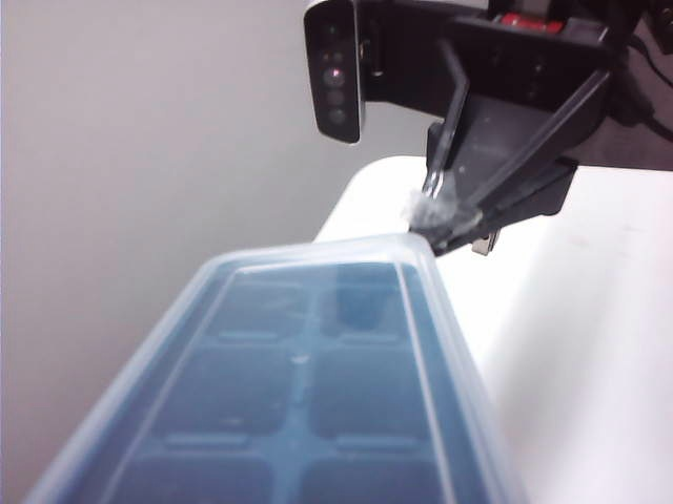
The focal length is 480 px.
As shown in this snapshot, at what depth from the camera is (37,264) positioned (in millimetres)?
578

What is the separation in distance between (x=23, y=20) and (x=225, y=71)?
25.0 cm

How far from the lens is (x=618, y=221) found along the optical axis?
0.40 m

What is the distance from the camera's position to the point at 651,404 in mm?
285

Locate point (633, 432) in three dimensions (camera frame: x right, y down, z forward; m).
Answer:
(0.167, 0.104, 0.278)

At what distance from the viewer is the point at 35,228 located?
0.57m

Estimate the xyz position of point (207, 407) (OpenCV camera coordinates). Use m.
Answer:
(-0.033, 0.037, 0.116)

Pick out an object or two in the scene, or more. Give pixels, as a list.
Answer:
- lid (315, 252)
- tray (315, 378)

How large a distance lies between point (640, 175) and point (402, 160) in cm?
24.4

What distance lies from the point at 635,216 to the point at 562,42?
28.5cm

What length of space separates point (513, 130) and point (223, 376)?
0.443ft

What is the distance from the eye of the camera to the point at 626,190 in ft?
1.37

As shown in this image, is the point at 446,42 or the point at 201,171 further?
the point at 201,171

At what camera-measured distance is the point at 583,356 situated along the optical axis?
320mm

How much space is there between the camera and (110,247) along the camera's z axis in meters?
0.64

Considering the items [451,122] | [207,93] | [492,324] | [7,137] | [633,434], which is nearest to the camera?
[451,122]

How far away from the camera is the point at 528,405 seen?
1.007ft

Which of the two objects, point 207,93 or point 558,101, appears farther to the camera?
point 207,93
